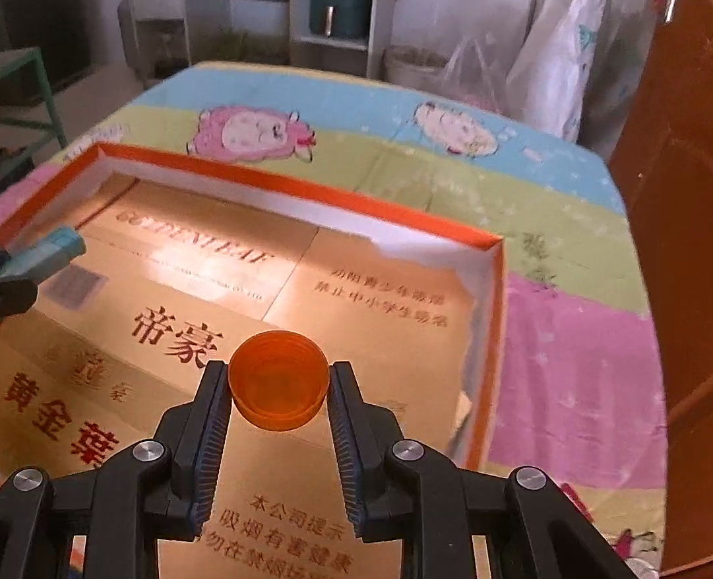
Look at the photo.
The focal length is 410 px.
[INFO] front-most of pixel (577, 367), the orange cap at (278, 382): orange cap at (278, 382)
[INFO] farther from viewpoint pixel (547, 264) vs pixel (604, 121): pixel (604, 121)
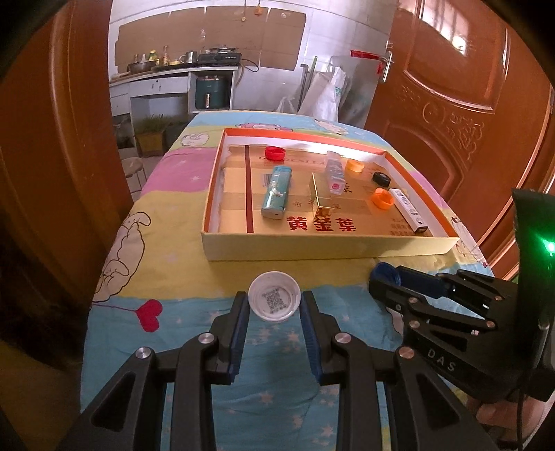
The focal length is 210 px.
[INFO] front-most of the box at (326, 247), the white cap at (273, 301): white cap
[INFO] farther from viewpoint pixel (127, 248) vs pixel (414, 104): pixel (414, 104)
